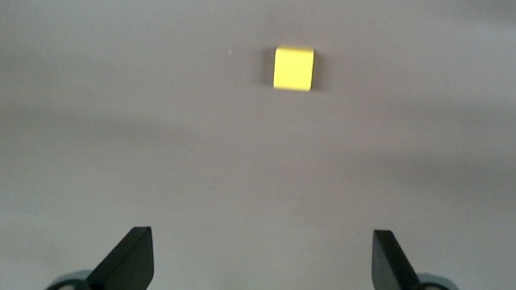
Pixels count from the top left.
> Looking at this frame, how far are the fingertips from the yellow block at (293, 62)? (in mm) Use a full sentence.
The yellow block at (293, 62) is located 353 mm from the end effector's fingertips.
